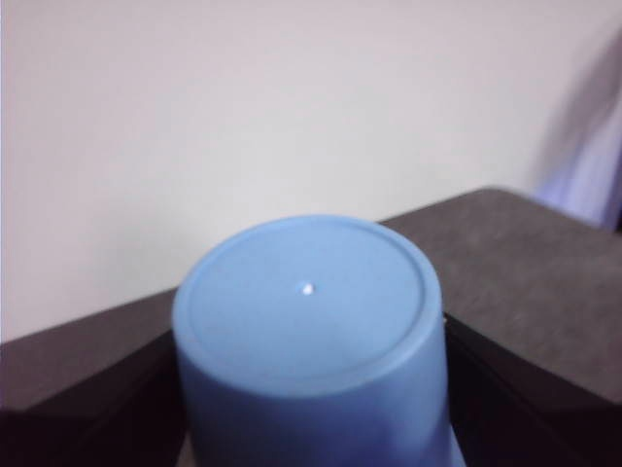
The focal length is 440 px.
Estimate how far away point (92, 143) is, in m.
0.592
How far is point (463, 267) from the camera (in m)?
0.789
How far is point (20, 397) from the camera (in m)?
0.567
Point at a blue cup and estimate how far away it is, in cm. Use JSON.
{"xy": [309, 338], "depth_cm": 8.4}
